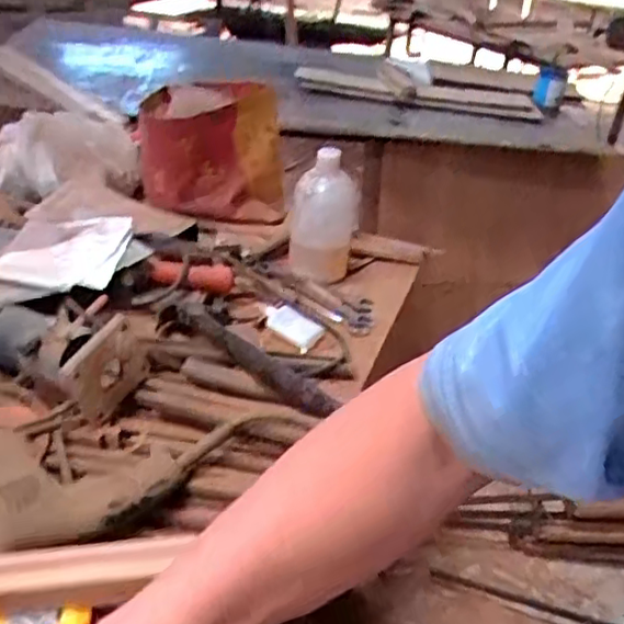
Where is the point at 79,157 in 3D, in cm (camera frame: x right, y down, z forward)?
(-39.7, -26.4, 121.9)

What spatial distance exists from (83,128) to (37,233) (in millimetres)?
329

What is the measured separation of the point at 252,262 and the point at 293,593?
0.79 m

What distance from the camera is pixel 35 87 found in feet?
5.07

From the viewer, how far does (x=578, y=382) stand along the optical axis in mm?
302

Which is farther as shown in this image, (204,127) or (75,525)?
(204,127)

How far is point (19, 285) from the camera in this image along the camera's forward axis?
870mm

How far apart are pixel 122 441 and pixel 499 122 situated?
4.612 feet

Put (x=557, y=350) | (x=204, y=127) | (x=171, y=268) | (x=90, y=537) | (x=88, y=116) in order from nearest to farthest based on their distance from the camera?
(x=557, y=350)
(x=90, y=537)
(x=171, y=268)
(x=204, y=127)
(x=88, y=116)

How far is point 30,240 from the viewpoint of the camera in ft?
3.19

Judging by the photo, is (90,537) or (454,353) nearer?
(454,353)

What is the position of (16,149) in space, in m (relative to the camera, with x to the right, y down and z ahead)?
(-0.481, -0.265, 1.165)

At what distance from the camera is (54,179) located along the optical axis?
115.8cm

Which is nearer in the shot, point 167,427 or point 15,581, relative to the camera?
point 15,581

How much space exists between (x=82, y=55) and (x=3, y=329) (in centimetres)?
126.0

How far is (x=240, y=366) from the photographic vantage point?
2.888 ft

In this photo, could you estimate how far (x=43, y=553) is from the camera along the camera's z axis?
0.55 meters

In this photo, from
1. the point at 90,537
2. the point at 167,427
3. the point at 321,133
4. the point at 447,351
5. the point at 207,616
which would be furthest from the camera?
the point at 321,133

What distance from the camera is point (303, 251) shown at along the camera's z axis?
1.13 meters

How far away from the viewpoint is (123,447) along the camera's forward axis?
2.422ft

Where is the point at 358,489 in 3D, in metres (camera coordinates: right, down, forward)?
(0.024, 0.094, 0.372)

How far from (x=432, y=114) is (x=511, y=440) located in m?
1.50

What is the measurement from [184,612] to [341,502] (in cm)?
9.4
